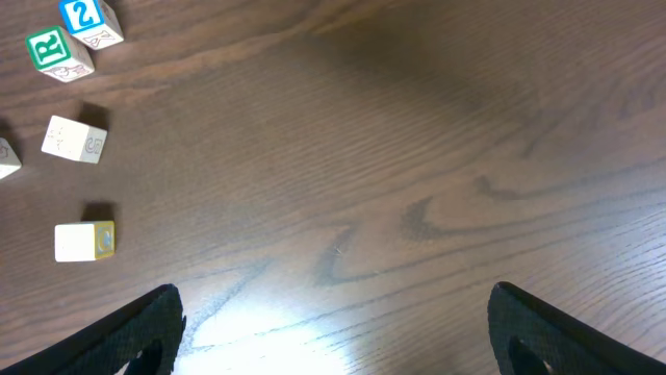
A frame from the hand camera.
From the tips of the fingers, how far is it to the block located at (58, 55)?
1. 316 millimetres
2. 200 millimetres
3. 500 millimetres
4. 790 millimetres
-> 1. 316 millimetres
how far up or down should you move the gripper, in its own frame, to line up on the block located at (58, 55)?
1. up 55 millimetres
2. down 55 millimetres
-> 1. up 55 millimetres
